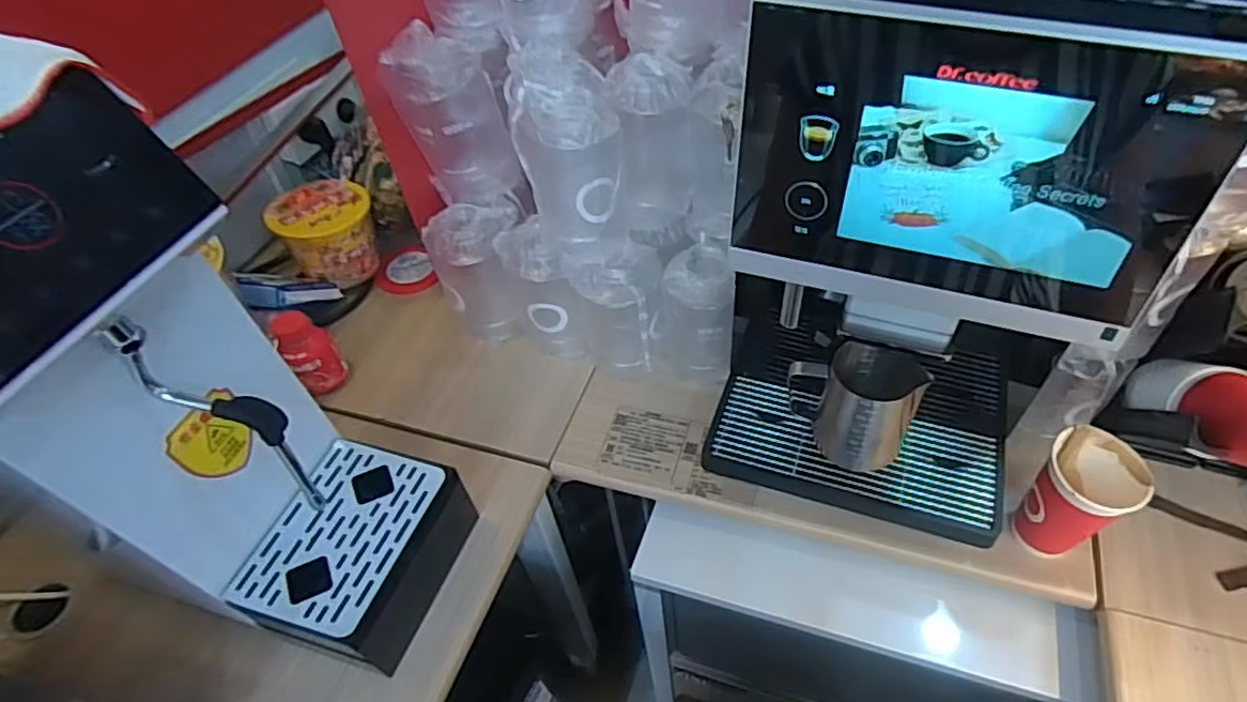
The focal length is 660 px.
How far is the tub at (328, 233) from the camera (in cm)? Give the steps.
Endpoints: (265, 226), (374, 226)
Physical size ≈ 15.5 cm
Size in the image = 374 - 265 = 109 px
Depth = focal length * physical size / size in the image = 660 * 15.5 / 109 = 93.9 cm
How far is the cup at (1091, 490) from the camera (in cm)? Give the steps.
Endpoints: (1114, 435), (1046, 557)
Physical size ≈ 13.7 cm
Size in the image = sqrt((1114 - 1046)^2 + (557 - 435)^2) = 140 px
Depth = focal length * physical size / size in the image = 660 * 13.7 / 140 = 64.6 cm
